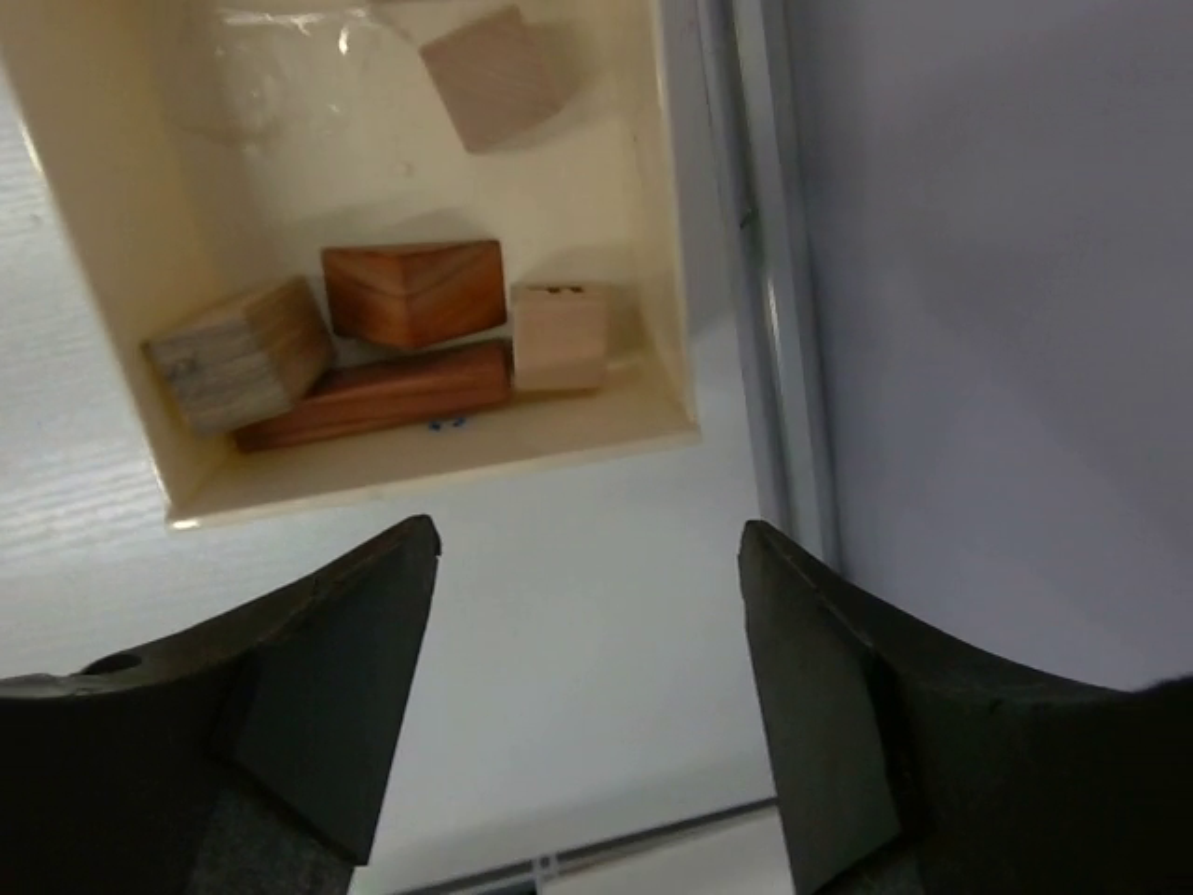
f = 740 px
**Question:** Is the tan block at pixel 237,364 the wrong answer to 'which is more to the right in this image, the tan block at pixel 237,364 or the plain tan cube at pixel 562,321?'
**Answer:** Yes.

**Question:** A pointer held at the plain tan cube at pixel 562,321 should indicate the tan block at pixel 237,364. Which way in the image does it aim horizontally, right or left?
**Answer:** Left.

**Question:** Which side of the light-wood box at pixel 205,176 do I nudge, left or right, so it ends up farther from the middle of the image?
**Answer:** Right.

